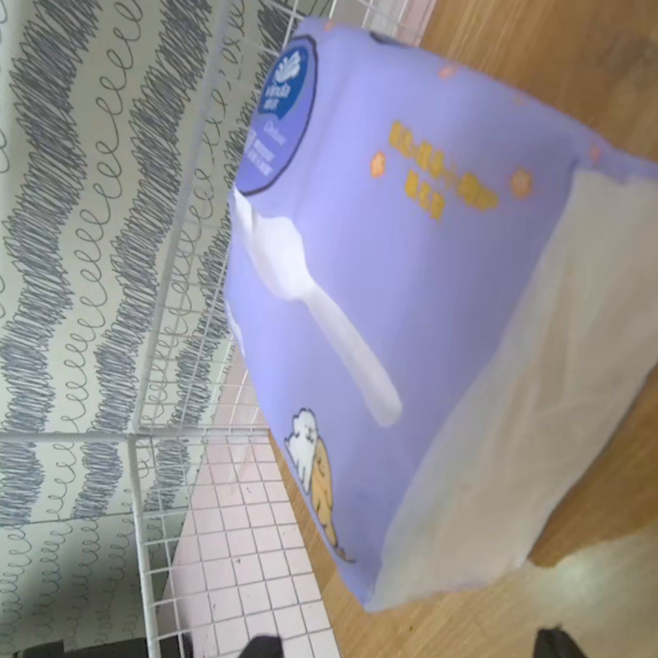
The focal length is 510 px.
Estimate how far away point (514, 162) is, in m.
0.079
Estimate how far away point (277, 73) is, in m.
0.148
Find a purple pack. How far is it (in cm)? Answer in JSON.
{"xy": [472, 270], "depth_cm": 8.4}
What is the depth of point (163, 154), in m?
0.318
